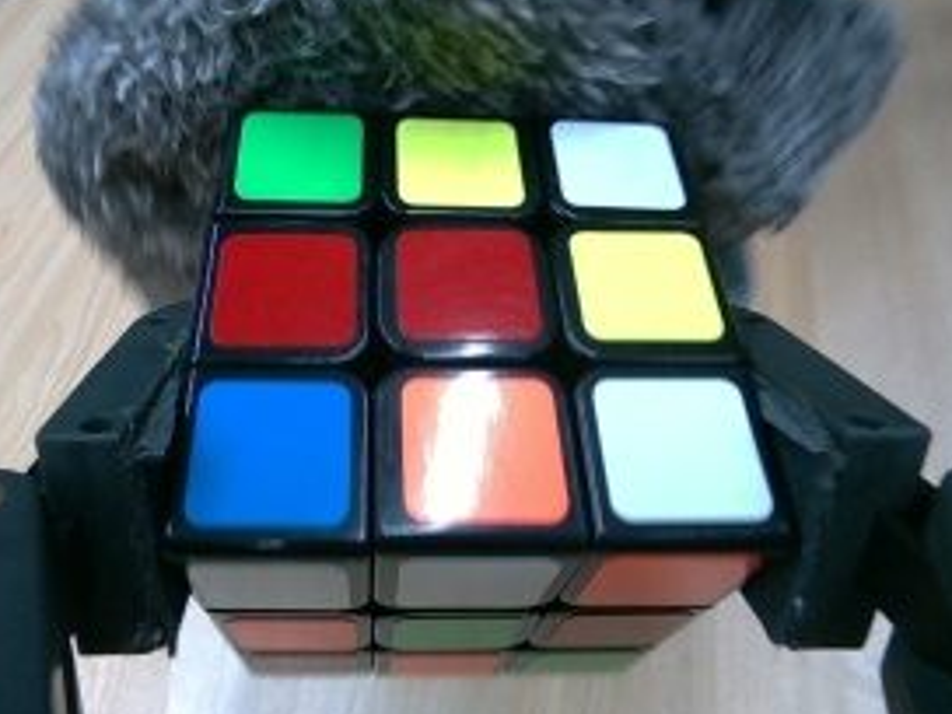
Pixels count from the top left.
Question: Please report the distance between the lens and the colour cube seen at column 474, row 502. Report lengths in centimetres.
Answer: That's 7.7 cm.

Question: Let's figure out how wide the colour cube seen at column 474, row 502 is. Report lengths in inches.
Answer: About 2.5 in across.

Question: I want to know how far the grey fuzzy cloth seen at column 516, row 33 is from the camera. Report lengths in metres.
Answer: It's about 0.095 m away.

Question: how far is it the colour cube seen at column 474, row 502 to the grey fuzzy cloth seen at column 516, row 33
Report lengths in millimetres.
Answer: Somewhere around 59 mm.

